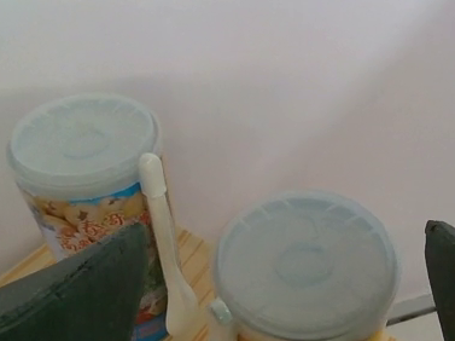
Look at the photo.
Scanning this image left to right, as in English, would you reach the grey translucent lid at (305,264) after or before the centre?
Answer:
After.
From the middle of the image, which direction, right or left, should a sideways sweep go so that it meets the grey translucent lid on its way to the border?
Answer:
Right.
